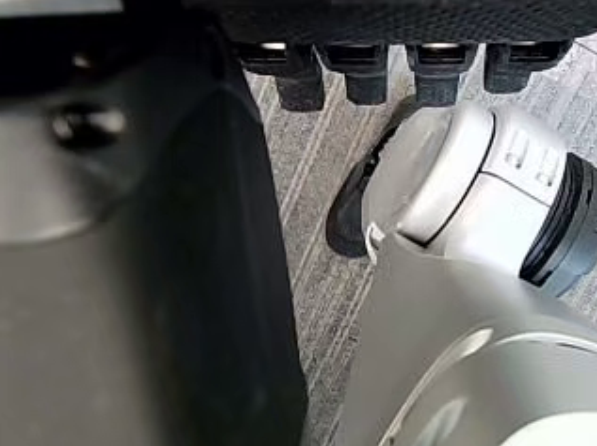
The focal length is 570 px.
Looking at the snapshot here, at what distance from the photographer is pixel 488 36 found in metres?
0.088

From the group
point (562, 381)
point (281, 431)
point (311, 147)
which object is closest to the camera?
point (281, 431)

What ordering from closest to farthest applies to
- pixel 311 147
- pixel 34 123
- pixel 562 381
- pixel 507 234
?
pixel 34 123 < pixel 562 381 < pixel 507 234 < pixel 311 147

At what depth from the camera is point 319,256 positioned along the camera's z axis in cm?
63.2

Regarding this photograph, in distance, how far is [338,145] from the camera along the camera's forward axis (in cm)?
59.6

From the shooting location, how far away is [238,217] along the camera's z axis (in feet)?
0.196

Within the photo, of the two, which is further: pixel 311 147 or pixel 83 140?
pixel 311 147

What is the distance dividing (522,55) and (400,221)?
0.153m

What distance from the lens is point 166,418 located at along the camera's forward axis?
53 mm

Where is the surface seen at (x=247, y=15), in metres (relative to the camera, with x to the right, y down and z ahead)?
(-0.006, -0.027, 0.074)

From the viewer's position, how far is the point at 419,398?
0.142 metres

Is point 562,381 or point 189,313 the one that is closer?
point 189,313

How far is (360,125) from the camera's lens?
0.584 metres

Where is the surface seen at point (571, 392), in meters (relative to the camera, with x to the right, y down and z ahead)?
(0.052, 0.033, 0.103)

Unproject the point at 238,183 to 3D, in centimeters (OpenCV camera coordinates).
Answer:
(-0.6, -0.4, 6.0)

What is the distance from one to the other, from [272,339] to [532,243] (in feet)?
0.656

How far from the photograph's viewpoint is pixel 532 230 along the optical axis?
234 mm

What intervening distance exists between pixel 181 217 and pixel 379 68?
0.275ft

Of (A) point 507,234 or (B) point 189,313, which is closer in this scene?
(B) point 189,313

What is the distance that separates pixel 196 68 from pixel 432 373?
114 millimetres

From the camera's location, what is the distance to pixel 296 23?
0.264ft

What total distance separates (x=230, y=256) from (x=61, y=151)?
0.019 meters
